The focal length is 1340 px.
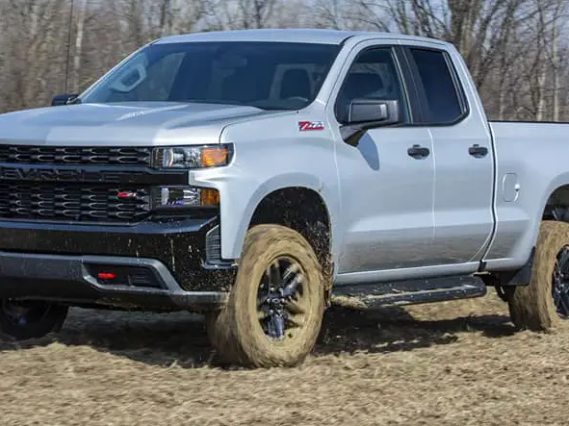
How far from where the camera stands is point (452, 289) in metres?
8.28

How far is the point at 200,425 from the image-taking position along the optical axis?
18.3ft

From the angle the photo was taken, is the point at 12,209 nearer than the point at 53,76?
Yes

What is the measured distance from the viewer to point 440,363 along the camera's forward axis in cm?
761

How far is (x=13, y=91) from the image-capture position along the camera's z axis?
64.0 ft

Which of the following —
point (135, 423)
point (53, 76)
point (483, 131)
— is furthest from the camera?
point (53, 76)

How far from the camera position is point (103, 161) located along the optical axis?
6.59 m

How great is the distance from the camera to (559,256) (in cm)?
953

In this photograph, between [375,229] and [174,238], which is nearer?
[174,238]

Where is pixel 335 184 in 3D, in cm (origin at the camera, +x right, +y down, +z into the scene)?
(28, -16, 730)

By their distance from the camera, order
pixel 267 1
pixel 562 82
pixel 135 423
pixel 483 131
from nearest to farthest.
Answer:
1. pixel 135 423
2. pixel 483 131
3. pixel 267 1
4. pixel 562 82

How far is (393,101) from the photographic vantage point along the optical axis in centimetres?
745

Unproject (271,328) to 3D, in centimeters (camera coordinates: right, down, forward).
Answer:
(-7, 61, 710)

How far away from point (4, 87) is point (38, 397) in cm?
1431

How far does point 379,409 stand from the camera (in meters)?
6.16

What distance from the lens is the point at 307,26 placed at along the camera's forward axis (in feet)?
80.9

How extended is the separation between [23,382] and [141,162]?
121 centimetres

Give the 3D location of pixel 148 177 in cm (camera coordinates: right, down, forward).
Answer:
(-66, -17, 650)

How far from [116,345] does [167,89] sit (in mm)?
1560

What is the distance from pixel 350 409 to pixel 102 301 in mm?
1460

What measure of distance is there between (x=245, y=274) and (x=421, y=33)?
1570 cm

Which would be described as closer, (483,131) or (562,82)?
(483,131)

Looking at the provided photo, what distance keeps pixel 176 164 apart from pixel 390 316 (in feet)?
13.9
